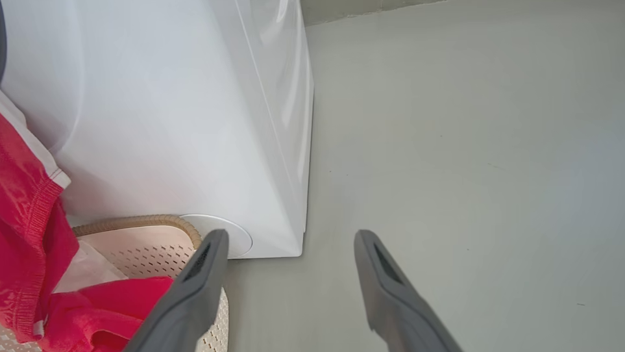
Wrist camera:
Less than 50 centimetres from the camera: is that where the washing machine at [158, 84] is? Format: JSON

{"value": true}

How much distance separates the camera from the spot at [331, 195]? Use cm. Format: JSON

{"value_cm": 49}

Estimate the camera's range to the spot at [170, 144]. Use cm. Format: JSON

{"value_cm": 27}

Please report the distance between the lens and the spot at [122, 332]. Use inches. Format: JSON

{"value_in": 11}

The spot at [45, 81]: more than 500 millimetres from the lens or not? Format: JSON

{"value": false}

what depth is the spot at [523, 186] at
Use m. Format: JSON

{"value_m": 0.45}

